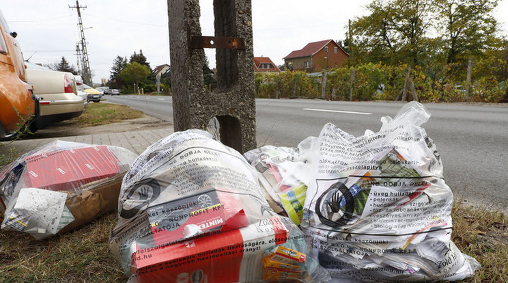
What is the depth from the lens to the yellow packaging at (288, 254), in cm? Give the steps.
Edges: (275, 249), (305, 259)
Real size across the line of sight ≈ 11.4 cm
Size in pixels = sqrt((305 - 275)^2 + (259 - 249)^2) = 32 px
Focal length ≈ 330 px
Depth = focal length * real size / size in pixels = 330 * 11.4 / 32 = 117.6 cm
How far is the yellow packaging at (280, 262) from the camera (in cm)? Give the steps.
Edges: (262, 263), (299, 265)
Real size across the line of sight ≈ 13.5 cm
Size in pixels = sqrt((299 - 262)^2 + (265 - 263)^2) = 37 px
Depth = focal length * real size / size in pixels = 330 * 13.5 / 37 = 120.4 cm
